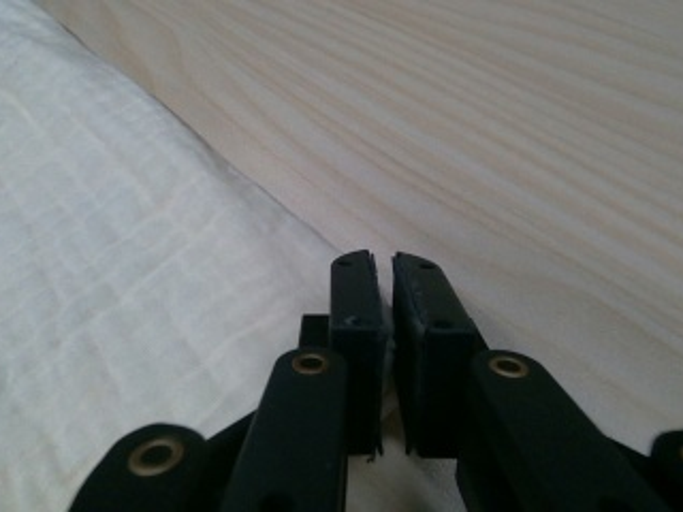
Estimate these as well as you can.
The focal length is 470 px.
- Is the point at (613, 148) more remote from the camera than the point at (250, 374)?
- yes
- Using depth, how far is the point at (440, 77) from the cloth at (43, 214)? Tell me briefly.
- Somewhere around 5.3 inches.
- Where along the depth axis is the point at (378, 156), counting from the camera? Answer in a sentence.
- The depth is 5.6 inches.
